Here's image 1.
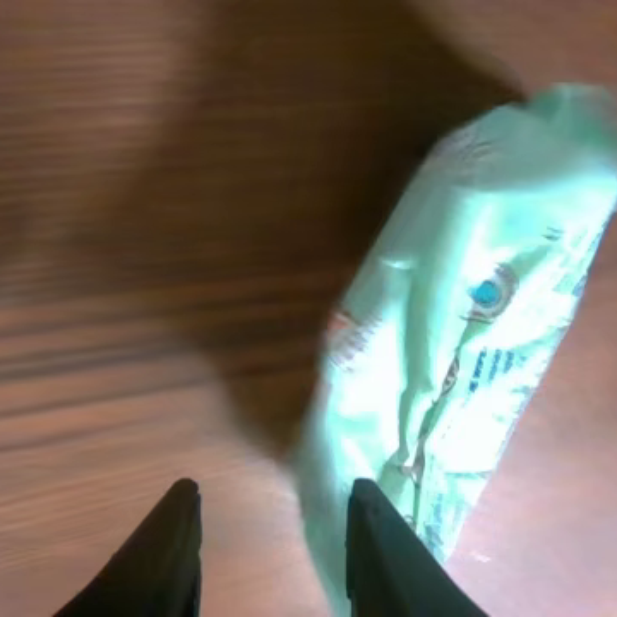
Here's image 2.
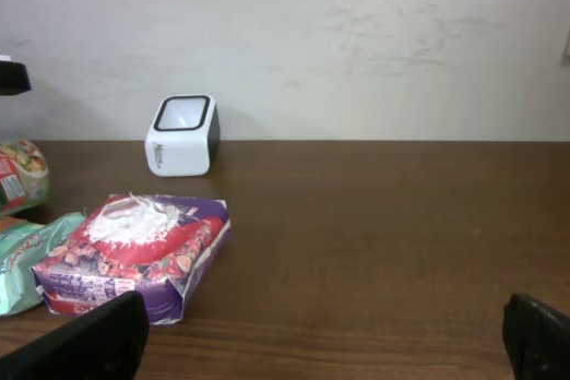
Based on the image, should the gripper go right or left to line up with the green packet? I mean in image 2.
left
